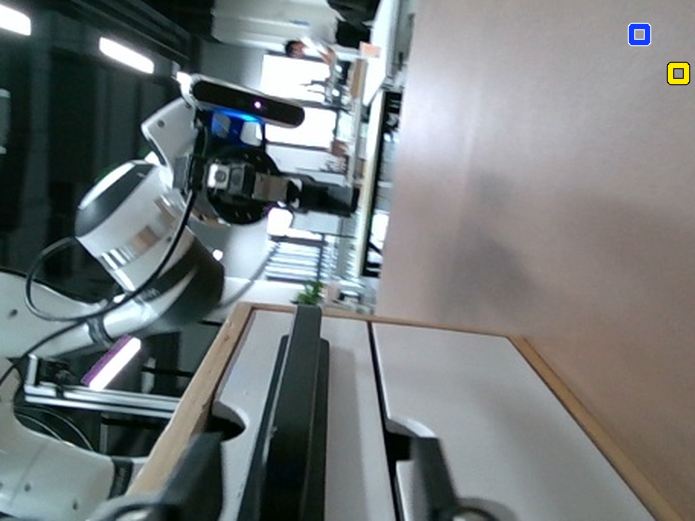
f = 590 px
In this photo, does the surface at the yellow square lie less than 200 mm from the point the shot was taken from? no
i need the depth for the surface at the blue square Its depth is about 311 mm.
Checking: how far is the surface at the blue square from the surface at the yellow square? It's about 53 mm.
